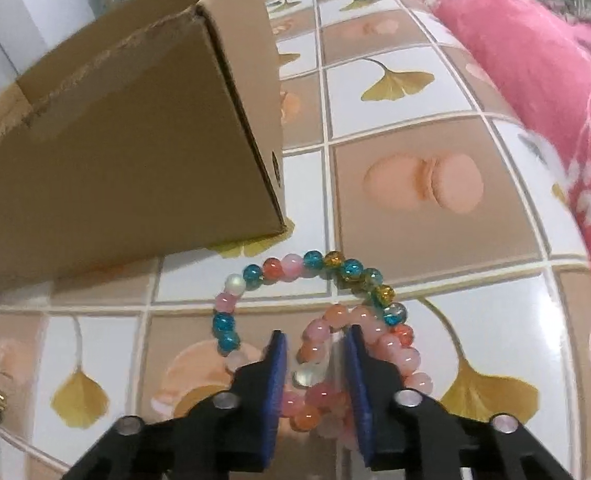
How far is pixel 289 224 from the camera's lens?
0.544ft

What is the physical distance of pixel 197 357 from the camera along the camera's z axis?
0.447ft

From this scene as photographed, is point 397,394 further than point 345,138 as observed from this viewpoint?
No

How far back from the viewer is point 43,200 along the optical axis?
119 millimetres

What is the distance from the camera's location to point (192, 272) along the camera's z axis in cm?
16.2

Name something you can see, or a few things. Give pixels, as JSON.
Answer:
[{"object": "bead bracelets", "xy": [337, 316]}]

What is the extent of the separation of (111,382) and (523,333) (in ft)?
0.633

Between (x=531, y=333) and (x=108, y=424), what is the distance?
0.654 ft

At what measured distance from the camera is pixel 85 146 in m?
0.100

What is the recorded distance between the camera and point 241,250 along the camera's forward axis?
16.3cm

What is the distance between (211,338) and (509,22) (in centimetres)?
37.6

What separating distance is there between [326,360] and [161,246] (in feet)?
0.342

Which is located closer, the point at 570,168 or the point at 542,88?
the point at 570,168

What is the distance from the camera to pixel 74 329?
16.0cm

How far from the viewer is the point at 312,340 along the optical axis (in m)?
0.126

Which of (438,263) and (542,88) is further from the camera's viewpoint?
(542,88)

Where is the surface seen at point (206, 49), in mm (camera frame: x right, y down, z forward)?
(-27, -56, 80)

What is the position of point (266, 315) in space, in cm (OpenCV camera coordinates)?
(-1.3, 3.3, 14.0)
